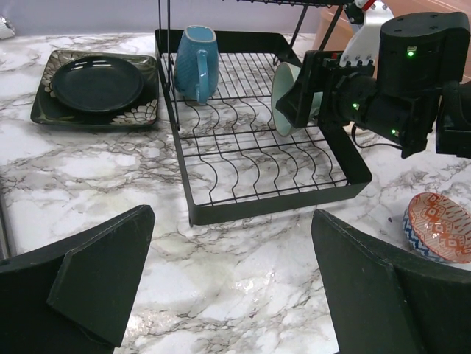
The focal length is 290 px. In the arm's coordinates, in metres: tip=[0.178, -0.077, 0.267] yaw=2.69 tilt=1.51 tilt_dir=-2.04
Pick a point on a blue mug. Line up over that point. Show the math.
Blue mug: at (196, 64)
Spot straight below the gripper: (195, 316)
Error right in the picture ≈ -0.033 m
Error up in the picture ≈ 0.360 m
Picture right, in the arm's axes = (cos(yaw), sin(yaw)) = (cos(2.69), sin(2.69)) = (-0.900, 0.436)
Picture up, in the arm's axes = (-sin(yaw), cos(yaw)) = (-0.436, -0.900)
Move = error right × picture right + error up × picture up = -0.033 × (-0.900, 0.436) + 0.360 × (-0.436, -0.900) = (-0.127, -0.338) m
Target = tip + move = (0.178, -0.077) + (-0.127, -0.338) = (0.051, -0.415) m
Length of the move = √((-0.127)² + (-0.338)²) = 0.361 m
Lined up already (within 0.02 m)? 0.361 ≥ 0.02, so no
